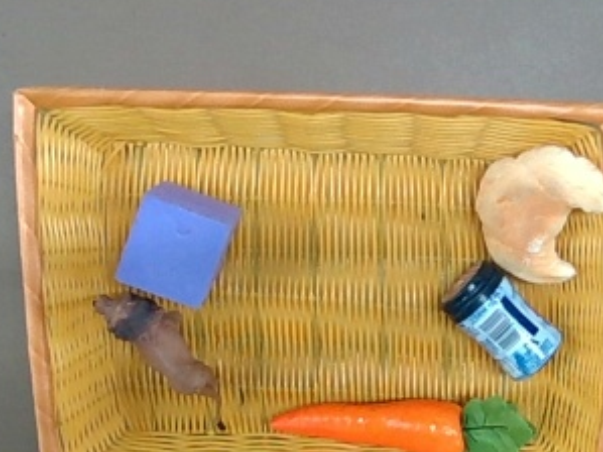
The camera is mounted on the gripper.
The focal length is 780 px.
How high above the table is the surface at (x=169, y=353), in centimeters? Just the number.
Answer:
5.3
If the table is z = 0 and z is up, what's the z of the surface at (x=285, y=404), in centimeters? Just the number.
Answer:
0.0
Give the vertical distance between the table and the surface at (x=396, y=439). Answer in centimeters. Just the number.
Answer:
2.5
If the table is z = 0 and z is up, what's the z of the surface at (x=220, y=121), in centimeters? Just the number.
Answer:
4.7
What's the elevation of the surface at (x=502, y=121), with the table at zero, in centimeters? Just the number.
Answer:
5.6
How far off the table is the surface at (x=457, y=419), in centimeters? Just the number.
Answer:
2.9
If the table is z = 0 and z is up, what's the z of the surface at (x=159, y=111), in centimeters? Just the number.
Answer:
5.9
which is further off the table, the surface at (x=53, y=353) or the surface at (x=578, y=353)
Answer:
surface at (x=53, y=353)
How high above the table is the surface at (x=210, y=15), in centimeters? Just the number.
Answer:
0.0
